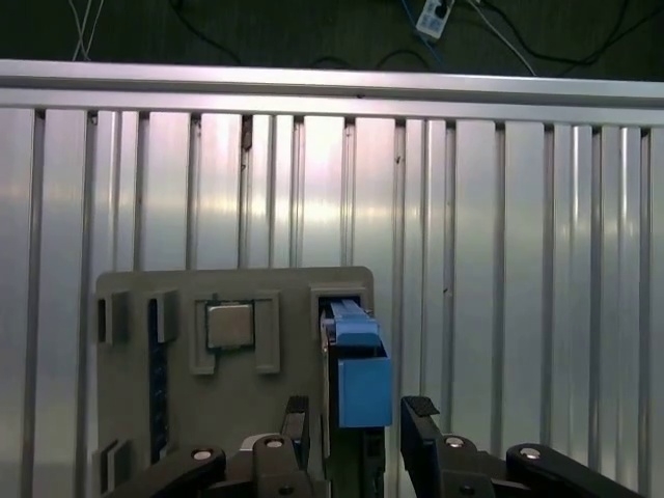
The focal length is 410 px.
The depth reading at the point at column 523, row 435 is 32 cm.
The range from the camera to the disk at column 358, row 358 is 16 cm.
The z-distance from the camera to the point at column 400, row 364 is 32 cm.
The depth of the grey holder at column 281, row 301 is 31 cm.
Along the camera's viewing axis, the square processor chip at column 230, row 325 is 30 cm out.
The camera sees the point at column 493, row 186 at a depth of 32 cm.
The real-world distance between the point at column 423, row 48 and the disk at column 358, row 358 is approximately 122 cm.
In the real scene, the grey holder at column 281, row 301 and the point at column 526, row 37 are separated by 126 cm, point to point.
